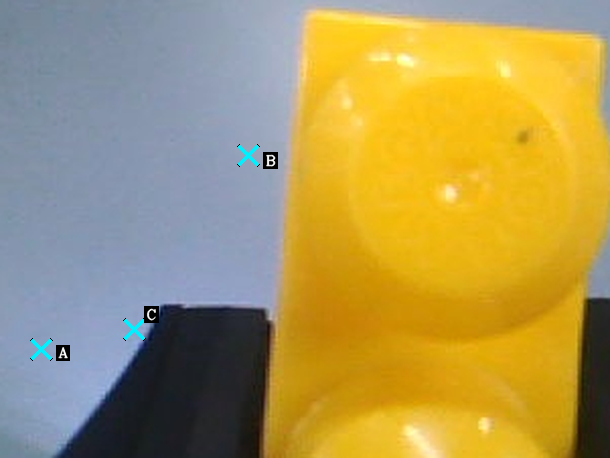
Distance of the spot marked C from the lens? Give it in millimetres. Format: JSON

{"value_mm": 1098}

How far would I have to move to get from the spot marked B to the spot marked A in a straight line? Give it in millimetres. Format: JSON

{"value_mm": 295}

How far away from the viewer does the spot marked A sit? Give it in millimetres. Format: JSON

{"value_mm": 1097}

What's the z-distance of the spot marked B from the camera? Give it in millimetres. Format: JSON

{"value_mm": 1151}

